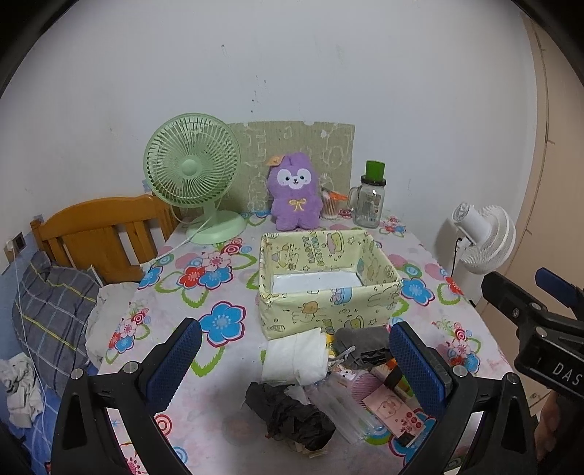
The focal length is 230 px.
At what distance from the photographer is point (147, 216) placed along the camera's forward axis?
0.62 meters

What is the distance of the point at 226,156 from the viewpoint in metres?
0.41

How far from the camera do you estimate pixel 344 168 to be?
2.134 feet

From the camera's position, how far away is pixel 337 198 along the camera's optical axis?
1.937 feet

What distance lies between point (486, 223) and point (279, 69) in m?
0.86

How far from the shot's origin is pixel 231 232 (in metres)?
0.57

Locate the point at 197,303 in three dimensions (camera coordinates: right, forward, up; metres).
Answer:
(-0.177, 0.377, -0.087)

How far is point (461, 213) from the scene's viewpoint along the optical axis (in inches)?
24.43

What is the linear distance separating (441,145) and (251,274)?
76.7cm

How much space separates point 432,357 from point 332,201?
23.25 inches

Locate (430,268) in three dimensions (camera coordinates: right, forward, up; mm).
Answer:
(322, 461, -30)

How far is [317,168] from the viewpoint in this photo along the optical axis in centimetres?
64.5

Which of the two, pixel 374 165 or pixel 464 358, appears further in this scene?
pixel 374 165

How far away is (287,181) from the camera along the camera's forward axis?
1.860 feet

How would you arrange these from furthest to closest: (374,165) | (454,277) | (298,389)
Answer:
1. (454,277)
2. (374,165)
3. (298,389)

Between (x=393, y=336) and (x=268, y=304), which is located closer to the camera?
(x=393, y=336)

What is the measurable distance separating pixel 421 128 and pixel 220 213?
71.7cm

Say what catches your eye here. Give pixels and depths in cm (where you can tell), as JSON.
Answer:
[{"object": "yellow cartoon-print fabric box", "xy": [329, 311], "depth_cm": 28.2}, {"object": "wooden headboard", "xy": [99, 230]}, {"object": "green lid", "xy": [375, 170], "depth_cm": 53.3}, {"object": "green desk fan", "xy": [193, 172], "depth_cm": 39.8}, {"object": "black cloth roll", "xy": [288, 415], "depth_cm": 19.0}, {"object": "purple plush bunny", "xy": [294, 192], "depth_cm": 56.4}]
